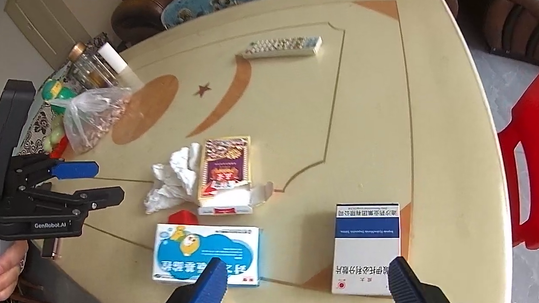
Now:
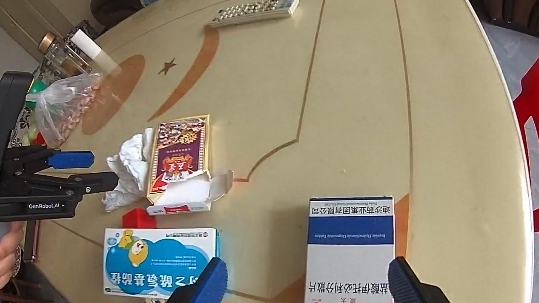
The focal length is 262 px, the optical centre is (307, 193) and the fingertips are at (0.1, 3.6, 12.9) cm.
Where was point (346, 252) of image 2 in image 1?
[364, 243]
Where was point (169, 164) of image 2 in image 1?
[217, 174]
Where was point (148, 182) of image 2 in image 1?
[197, 188]
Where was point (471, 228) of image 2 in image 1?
[460, 230]
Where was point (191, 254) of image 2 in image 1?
[238, 247]
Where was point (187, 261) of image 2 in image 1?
[234, 252]
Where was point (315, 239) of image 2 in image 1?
[340, 234]
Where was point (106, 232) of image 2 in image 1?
[158, 227]
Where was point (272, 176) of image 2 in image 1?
[304, 188]
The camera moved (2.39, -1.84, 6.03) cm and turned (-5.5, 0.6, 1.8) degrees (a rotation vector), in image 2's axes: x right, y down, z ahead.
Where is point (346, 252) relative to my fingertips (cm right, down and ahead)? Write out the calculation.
Match in image 1: (364, 243)
Lens distortion: small
Without the rotation = (364, 243) rotated by (5.5, -0.6, -1.8) degrees = (362, 216)
Shift in y = 216 - 252 = -36 px
Pixels from centre = 216 - 193 = 23 px
Depth = (focal length * move down - pixels from centre * move ahead) / shift = (262 * (-1.84) - 23 * 6.03) / (-36) = (-482.08 - 138.69) / (-36) = -620.77 / (-36) = 17.2 cm
Right of the camera ~ 2.7 cm
Down from the camera ~ 4.0 cm
From the fingertips = (right, down, depth) - fingertips = (2.7, 4.0, 17.2) - (0.1, 3.6, 12.9) = (2.6, 0.4, 4.3) cm
Is that point where the fingertips would close? no
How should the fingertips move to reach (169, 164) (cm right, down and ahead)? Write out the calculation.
Match in image 1: (217, 174)
Lens distortion: too large to triangulate
Depth ~ 22.4 cm
Right of the camera ~ -13.1 cm
Down from the camera ~ -2.7 cm
From the fingertips = (right, down, depth) - fingertips = (-13.1, -2.7, 22.4) - (0.1, 3.6, 12.9) = (-13.2, -6.3, 9.5) cm
Is that point where the fingertips would close? no
